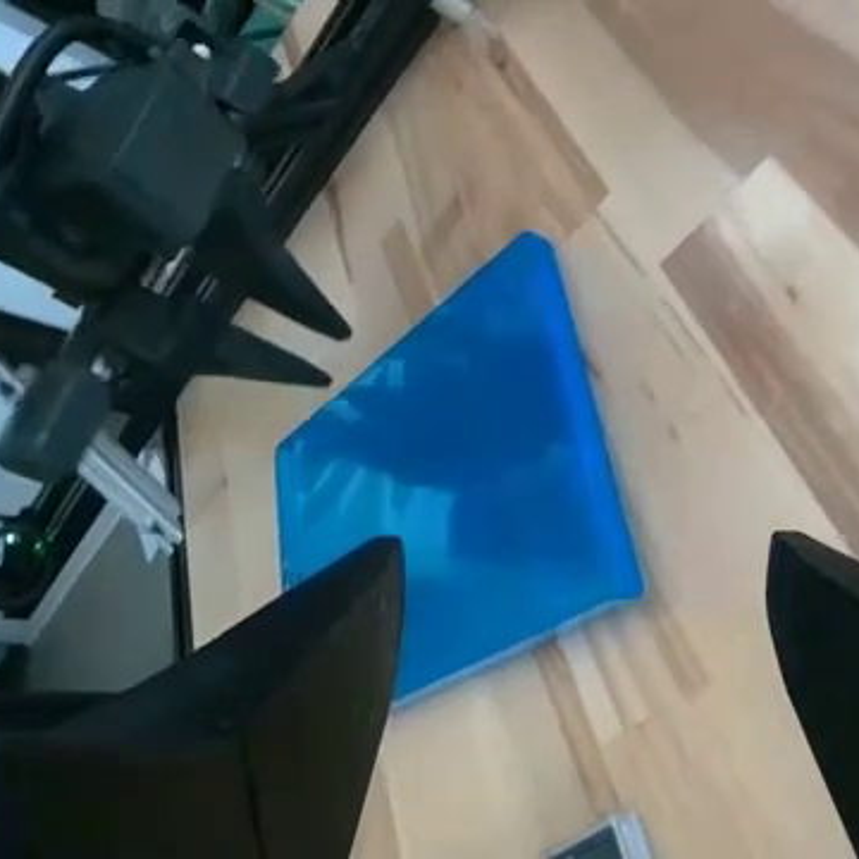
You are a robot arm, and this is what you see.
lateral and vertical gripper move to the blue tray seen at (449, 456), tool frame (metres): 0.034 to the left, 0.049 down
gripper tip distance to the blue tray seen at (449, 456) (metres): 0.167
